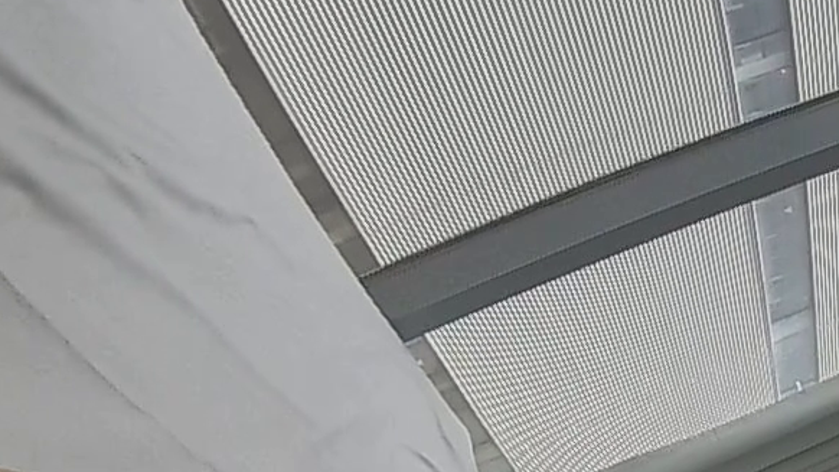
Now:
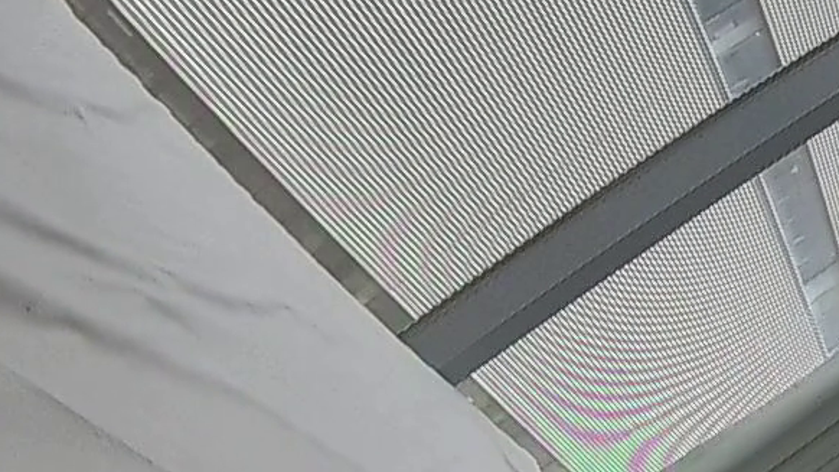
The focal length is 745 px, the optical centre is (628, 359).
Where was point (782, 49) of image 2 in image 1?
[802, 87]
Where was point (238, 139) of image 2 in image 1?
[245, 47]
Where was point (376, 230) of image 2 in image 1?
[362, 169]
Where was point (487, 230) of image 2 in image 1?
[473, 197]
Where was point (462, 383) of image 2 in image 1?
[412, 341]
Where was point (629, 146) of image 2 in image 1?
[631, 146]
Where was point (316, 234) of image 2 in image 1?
[301, 161]
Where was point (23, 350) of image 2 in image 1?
out of view
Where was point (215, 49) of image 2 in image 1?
out of view
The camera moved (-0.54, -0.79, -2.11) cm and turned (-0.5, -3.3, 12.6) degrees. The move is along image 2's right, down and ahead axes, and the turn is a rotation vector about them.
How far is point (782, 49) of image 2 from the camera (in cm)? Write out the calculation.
Match in image 1: (802, 87)
Lens distortion: too large to triangulate
Depth ≈ 153.7 cm
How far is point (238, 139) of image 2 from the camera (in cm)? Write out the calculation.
Match in image 1: (245, 47)
Lens distortion: too large to triangulate
Depth ≈ 115.4 cm
